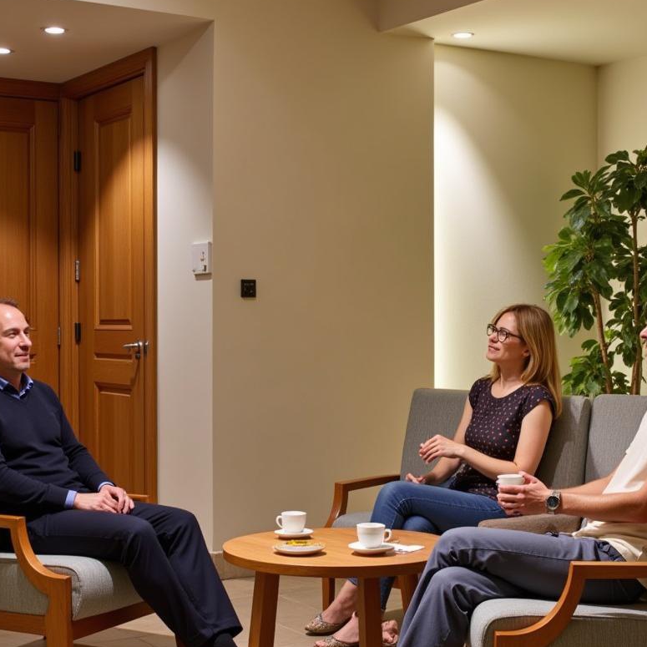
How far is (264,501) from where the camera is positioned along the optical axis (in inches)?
210

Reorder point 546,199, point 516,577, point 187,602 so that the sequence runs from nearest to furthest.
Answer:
1. point 516,577
2. point 187,602
3. point 546,199

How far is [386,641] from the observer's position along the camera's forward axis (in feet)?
13.2

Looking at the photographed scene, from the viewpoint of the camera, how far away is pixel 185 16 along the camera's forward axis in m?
5.09

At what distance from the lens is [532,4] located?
5159 mm

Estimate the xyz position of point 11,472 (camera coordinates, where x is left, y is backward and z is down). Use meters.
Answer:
(0.98, -3.71, 0.47)

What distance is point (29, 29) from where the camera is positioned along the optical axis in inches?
207

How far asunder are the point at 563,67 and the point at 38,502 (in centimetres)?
401

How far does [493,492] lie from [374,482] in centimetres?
69

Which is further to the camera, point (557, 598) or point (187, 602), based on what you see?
point (187, 602)

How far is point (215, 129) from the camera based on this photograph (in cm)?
517

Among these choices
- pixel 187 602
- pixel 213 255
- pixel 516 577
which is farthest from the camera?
pixel 213 255

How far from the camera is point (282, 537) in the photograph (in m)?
3.51

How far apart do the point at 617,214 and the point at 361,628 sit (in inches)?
146

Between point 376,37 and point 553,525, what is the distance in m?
2.91

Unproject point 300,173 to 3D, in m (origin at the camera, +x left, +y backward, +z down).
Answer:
(0.10, -5.42, -0.69)

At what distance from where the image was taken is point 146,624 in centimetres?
445

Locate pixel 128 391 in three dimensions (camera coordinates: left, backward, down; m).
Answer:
(0.96, -5.82, 0.34)

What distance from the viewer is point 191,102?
532 centimetres

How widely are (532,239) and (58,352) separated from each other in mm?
2611

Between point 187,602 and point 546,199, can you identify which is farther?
point 546,199

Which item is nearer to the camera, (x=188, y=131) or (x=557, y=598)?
(x=557, y=598)

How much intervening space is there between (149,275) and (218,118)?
87cm
